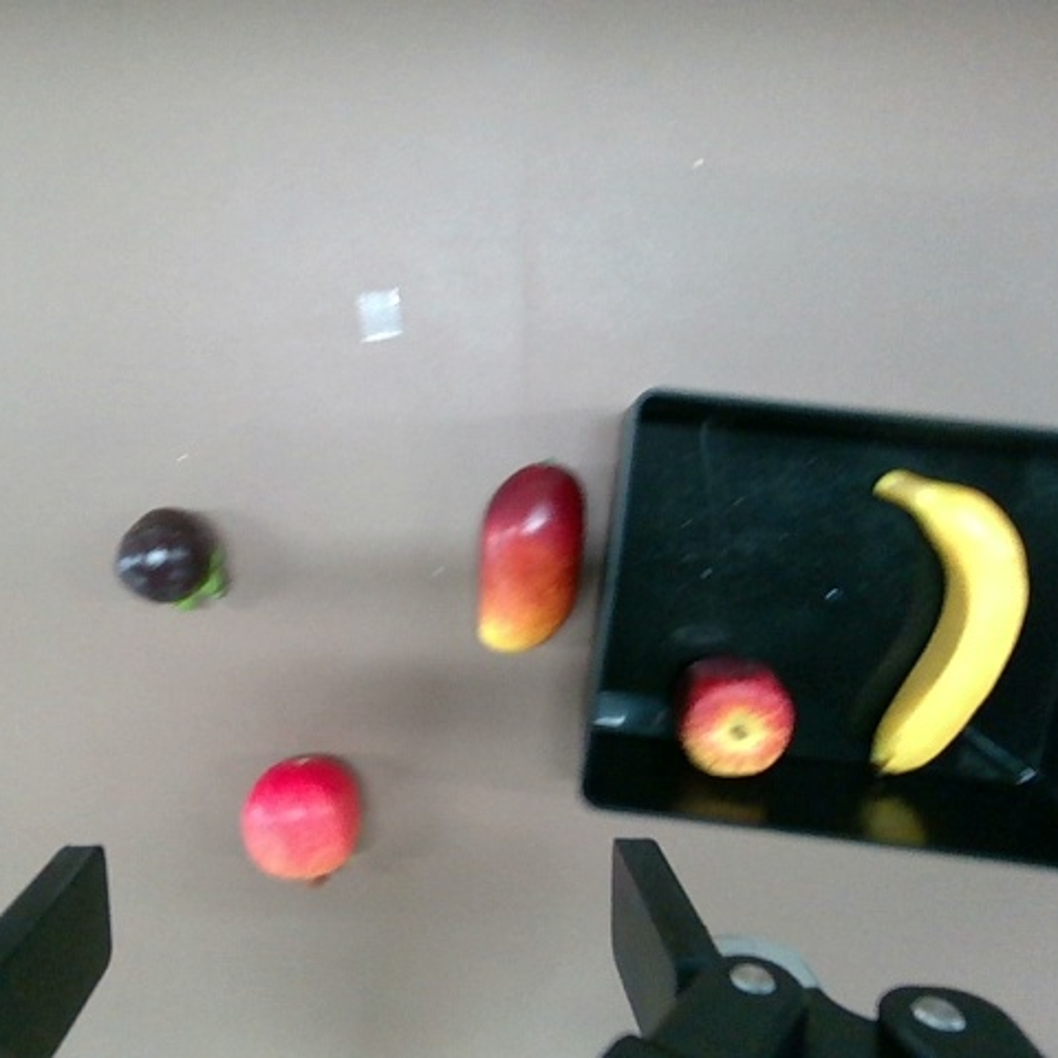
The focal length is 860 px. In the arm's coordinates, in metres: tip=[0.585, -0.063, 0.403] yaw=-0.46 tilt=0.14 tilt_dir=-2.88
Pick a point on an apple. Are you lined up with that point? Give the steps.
Apple: at (732, 704)
Spot straight below the gripper: (468, 522)
Offset right in the picture ≈ 0.163 m
Offset up in the picture ≈ -0.104 m
Picture right, in the arm's axes = (cos(yaw), sin(yaw)) = (cos(-0.46), sin(-0.46)) = (0.896, -0.444)
Picture up, in the arm's axes = (-sin(yaw), cos(yaw)) = (0.444, 0.896)
Move = offset right * picture right + offset up * picture up = 0.163 * (0.896, -0.444) + (-0.104) * (0.444, 0.896) = (0.100, -0.166) m
Target = tip + move = (0.585, -0.063) + (0.100, -0.166) = (0.685, -0.229) m
Distance to move = sqrt(0.100^2 + (-0.166)^2) = 0.194 m
Lined up (within 0.02 m)? 0.194 >= 0.02, so no
